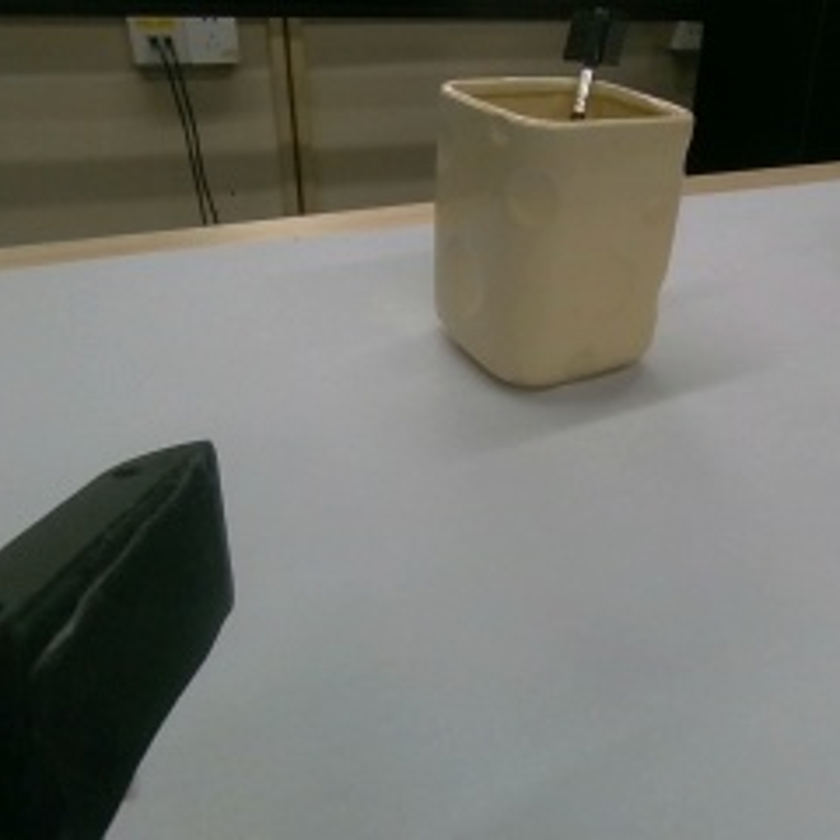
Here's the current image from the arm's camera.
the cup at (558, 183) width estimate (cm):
10
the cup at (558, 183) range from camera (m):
0.27
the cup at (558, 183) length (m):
0.14
